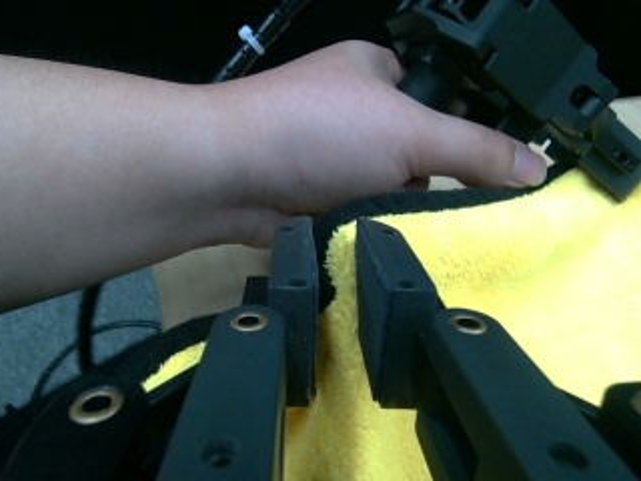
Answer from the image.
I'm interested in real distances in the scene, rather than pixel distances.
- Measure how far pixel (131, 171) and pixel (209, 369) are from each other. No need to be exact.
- 11 cm
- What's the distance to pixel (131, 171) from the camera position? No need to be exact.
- 15 cm
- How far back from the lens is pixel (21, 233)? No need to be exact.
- 14 cm
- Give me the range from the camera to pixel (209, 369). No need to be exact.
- 6 cm
